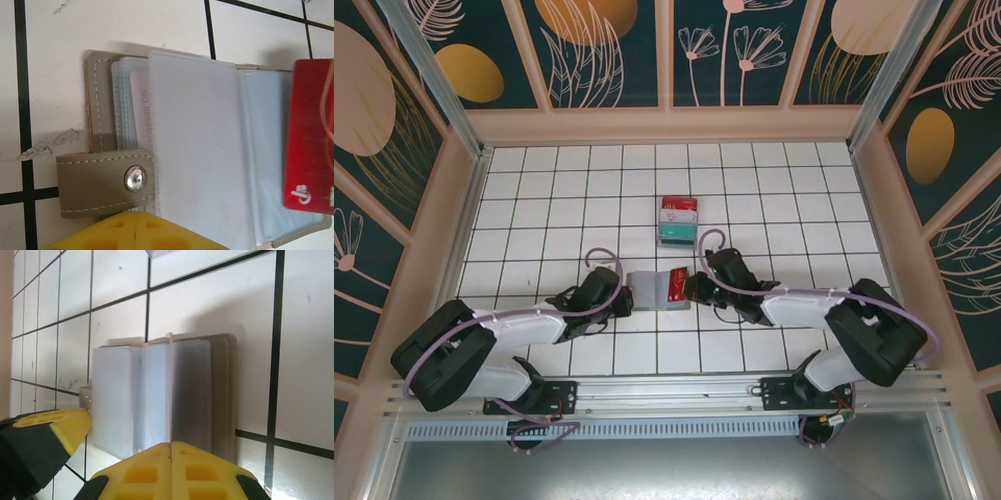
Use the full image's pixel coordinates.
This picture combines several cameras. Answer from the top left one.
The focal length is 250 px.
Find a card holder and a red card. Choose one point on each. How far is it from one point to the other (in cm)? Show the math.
Card holder: pixel (201, 157), depth ≈ 11.4 cm
Red card: pixel (309, 151), depth ≈ 13.4 cm
Difference across the image ≈ 6.4 cm
Depth difference = 13.4 - 11.4 = 2.0 cm
Distance = √(difference across the image² + depth difference²) = √(6.4² + 2.0²) = 6.7 cm
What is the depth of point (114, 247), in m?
0.071
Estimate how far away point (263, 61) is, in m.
0.159
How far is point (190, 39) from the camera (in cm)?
13.3
